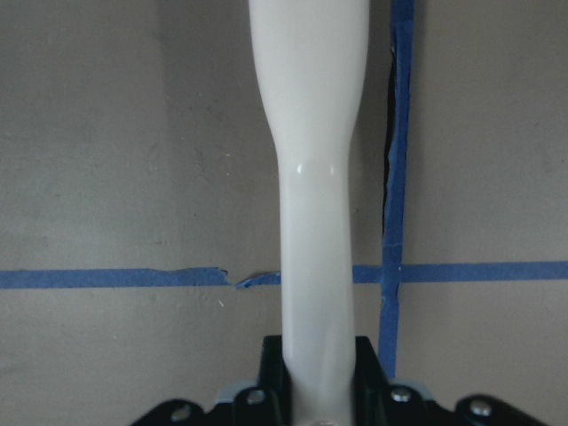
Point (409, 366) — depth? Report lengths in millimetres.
It's 222 mm away.
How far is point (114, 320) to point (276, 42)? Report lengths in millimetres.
~166 mm
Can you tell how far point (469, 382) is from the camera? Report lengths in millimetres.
Point (469, 382) sits about 225 mm away.
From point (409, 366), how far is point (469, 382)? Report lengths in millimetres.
Roughly 36 mm in a straight line.
